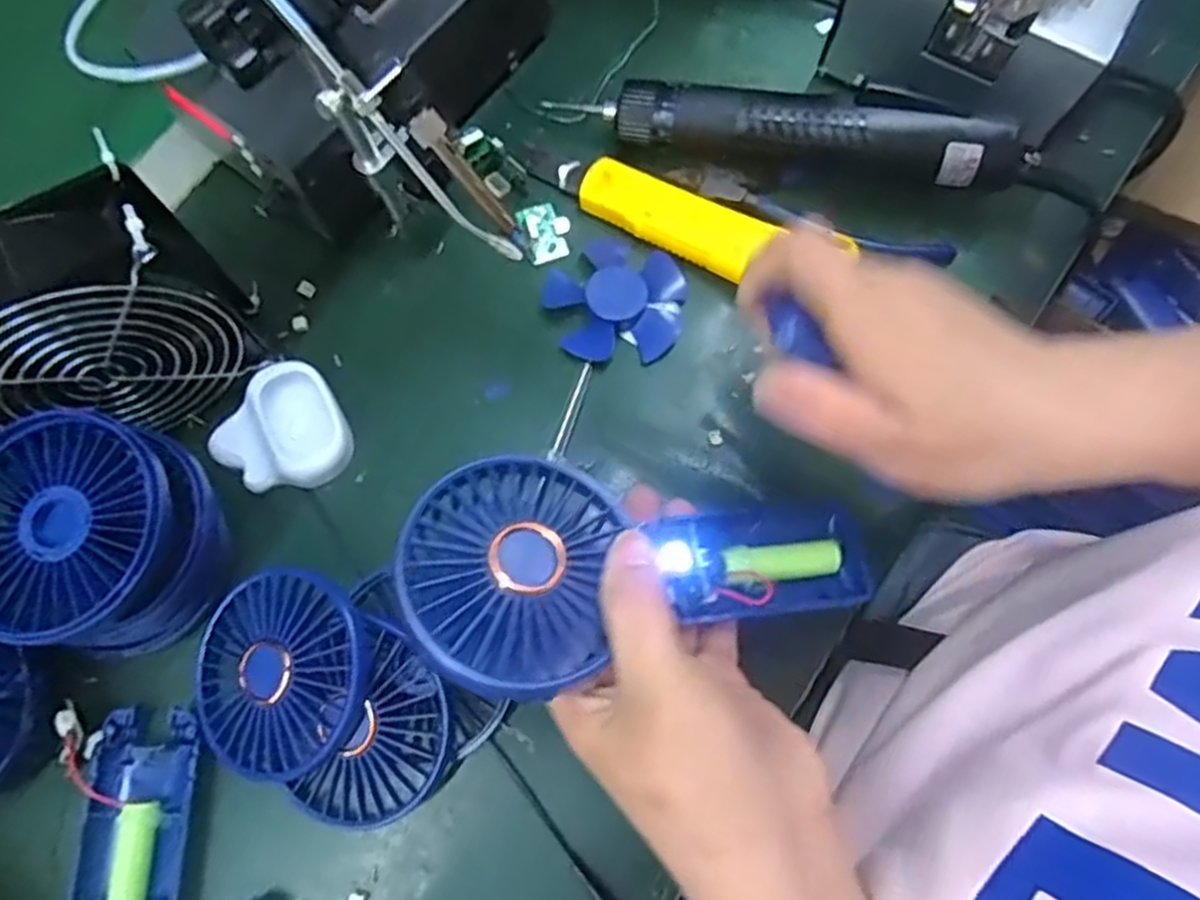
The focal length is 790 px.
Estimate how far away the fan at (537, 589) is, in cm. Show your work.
Edge pixels: (417, 644), (844, 516)
Actual size ~ 17.1 cm
Apparent size = sqrt((844 - 417)**2 + (644 - 516)**2) = 446 px
Depth = focal length * actual size / apparent size = 790 * 17.1 / 446 = 30.3 cm
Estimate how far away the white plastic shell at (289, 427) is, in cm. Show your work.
Edge pixels: (330, 387), (244, 486)
Actual size ~ 6.3 cm
Apparent size = sqrt((330 - 244)**2 + (486 - 387)**2) = 131 px
Depth = focal length * actual size / apparent size = 790 * 6.3 / 131 = 38.0 cm
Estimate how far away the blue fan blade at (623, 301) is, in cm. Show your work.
Edge pixels: (540, 299), (686, 299)
Actual size ~ 7.4 cm
Apparent size = 686 - 540 = 146 px
Depth = focal length * actual size / apparent size = 790 * 7.4 / 146 = 40.0 cm
